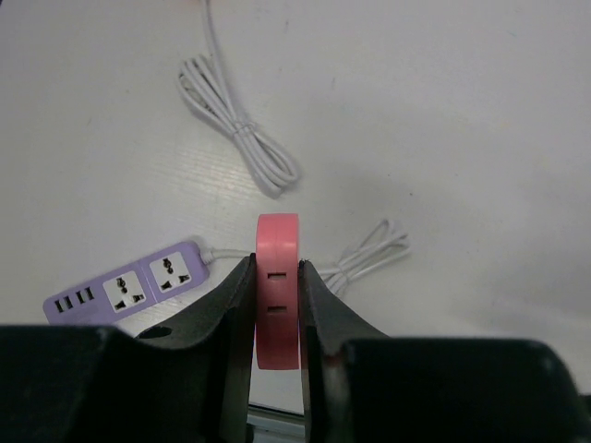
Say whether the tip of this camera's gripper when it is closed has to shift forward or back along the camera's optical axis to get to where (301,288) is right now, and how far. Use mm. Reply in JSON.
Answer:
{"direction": "back", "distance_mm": 33}

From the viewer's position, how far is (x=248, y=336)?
0.073 metres

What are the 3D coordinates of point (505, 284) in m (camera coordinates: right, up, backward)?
(0.264, -0.076, -0.447)

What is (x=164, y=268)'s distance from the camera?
1.216 ft

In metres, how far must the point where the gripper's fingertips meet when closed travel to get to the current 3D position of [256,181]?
0.275

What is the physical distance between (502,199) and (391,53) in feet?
0.749

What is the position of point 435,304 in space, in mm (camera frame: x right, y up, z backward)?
(171, -97, -436)

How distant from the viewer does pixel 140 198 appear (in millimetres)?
398

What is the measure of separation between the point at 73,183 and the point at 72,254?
77mm

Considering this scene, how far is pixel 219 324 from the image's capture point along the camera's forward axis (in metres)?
0.080

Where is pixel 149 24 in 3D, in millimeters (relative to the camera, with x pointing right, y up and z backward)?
(-164, 226, -404)

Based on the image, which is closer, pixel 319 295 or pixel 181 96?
pixel 319 295

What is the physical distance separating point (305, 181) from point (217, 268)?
14.1cm

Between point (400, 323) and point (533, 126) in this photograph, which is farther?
point (533, 126)

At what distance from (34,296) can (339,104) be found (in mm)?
400

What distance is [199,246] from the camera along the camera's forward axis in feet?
1.327

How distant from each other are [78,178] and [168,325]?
0.383m

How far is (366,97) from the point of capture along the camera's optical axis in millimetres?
433

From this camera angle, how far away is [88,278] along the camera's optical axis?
390 millimetres

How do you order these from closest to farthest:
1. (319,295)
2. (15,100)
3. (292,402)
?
(292,402)
(319,295)
(15,100)

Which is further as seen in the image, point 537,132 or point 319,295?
point 537,132

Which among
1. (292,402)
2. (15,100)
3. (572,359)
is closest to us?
(292,402)

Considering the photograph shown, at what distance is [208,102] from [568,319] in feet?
1.677

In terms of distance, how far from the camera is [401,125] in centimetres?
43.7

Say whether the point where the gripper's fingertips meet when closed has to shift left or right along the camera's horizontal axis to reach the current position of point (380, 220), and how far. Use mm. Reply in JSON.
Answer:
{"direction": "right", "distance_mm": 109}

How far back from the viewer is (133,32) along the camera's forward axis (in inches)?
15.83

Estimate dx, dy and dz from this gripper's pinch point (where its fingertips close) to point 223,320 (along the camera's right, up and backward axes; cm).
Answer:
(-1.0, -0.5, 6.5)
